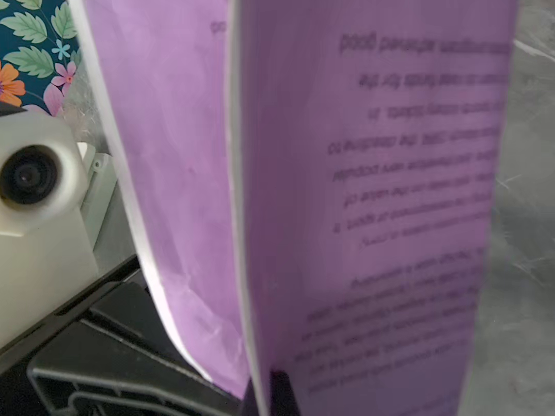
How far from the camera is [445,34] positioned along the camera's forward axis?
0.247ft

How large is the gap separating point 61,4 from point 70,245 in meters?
0.695

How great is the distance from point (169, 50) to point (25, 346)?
0.109 m

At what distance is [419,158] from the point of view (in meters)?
0.087

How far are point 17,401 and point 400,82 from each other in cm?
14.2

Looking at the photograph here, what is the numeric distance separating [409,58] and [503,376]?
237 mm

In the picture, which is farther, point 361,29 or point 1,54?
point 1,54

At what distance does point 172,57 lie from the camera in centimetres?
7.1

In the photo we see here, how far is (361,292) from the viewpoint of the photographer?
9.6cm

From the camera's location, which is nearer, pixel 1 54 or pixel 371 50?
pixel 371 50

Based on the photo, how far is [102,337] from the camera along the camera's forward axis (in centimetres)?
11.7

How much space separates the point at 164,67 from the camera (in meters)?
0.072

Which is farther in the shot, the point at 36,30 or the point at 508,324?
the point at 36,30

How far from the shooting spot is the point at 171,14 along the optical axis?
0.067 m

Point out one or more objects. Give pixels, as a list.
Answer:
- paper [392, 160]

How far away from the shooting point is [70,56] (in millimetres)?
656

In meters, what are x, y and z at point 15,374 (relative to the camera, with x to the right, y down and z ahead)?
(-0.085, 0.050, 0.109)

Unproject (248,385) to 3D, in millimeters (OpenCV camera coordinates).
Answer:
(-7, 40, 85)
